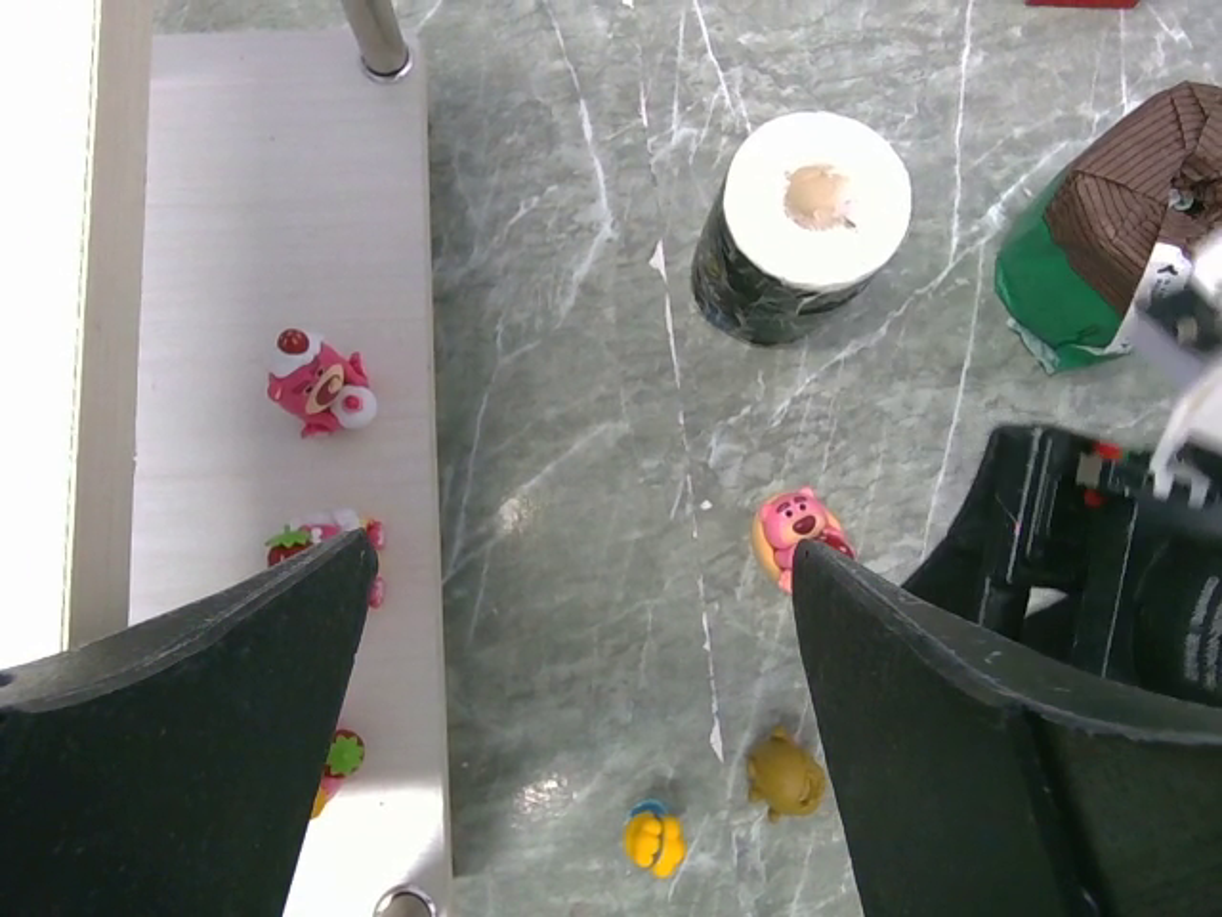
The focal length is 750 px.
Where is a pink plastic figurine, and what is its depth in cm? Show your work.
Location: (319, 386)
Endpoints: (270, 383), (367, 383)
Size in the image = 367 - 270 = 97 px
True size: about 5.0 cm
Depth = focal length * true size / size in the image = 750 * 5.0 / 97 = 38.7 cm
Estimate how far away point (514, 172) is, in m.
0.493
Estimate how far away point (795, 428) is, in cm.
47.5
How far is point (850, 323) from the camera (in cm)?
48.8
